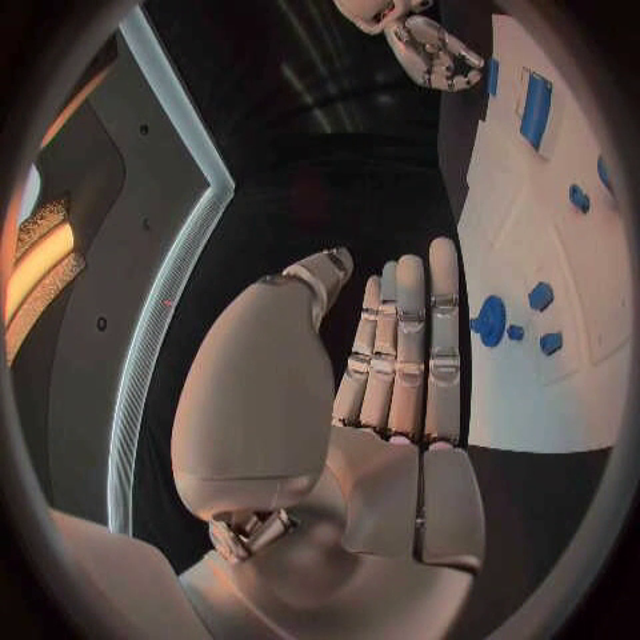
Which one's further back, point <219, 286> or point <198, 218>?
Point <198, 218>.

Which one's further back, point <232, 239> or point <220, 160>?
Point <220, 160>.

the depth at point <238, 216>?
1.36 meters.

What's the distance from my viewpoint to point <195, 204>?
1.36 meters.

How far from the camera would you say point <232, 214> is?
1.41 meters.

How far apart, point to point, are point <195, 204> and point <220, 160>?
0.51 meters.

